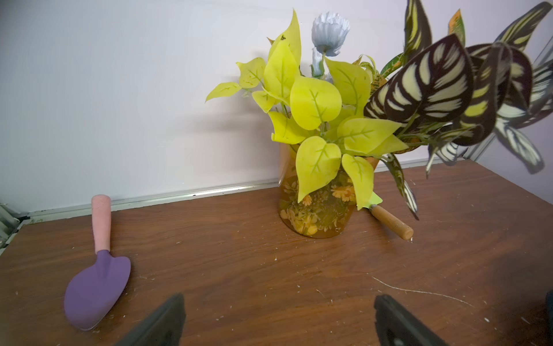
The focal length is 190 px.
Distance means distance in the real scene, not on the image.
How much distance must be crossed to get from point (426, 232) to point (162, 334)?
1.478ft

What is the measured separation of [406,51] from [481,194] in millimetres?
530

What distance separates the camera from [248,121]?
38.3 cm

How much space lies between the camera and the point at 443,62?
121 millimetres

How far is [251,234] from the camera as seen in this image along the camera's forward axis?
0.348 m

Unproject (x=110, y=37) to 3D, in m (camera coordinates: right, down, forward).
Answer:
(-0.224, -0.190, 0.263)

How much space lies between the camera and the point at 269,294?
0.905ft

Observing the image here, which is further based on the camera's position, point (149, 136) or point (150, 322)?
point (149, 136)

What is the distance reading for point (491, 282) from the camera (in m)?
0.309

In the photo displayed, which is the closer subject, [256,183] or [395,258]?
[395,258]

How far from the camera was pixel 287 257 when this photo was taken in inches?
12.56

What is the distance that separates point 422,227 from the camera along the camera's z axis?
38.3 centimetres

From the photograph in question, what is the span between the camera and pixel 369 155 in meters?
0.174

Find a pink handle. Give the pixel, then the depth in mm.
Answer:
[101,225], 321 mm

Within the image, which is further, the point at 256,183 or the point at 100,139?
the point at 256,183

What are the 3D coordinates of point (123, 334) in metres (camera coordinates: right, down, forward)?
(-0.184, 0.164, 0.232)

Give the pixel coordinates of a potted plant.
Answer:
(317, 192)

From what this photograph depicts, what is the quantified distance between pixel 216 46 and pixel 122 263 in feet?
1.102

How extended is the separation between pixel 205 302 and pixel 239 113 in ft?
0.972
